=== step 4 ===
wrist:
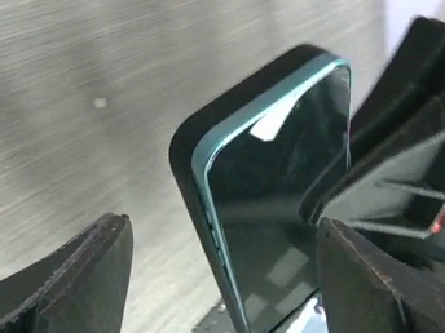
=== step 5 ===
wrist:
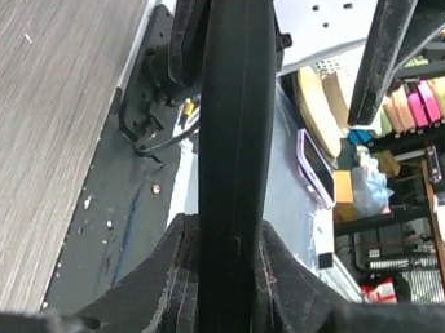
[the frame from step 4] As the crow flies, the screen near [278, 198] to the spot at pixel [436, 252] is 28.2 centimetres.
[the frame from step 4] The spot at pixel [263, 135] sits 17.2 centimetres from the camera.
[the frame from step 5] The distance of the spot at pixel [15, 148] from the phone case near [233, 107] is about 31.7 centimetres.
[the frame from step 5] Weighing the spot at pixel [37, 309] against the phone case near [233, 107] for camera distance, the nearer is the phone case near [233, 107].
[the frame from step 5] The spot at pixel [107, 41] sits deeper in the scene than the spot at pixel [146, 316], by 42.2 centimetres.
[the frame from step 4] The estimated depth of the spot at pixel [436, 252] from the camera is 42.5 centimetres.
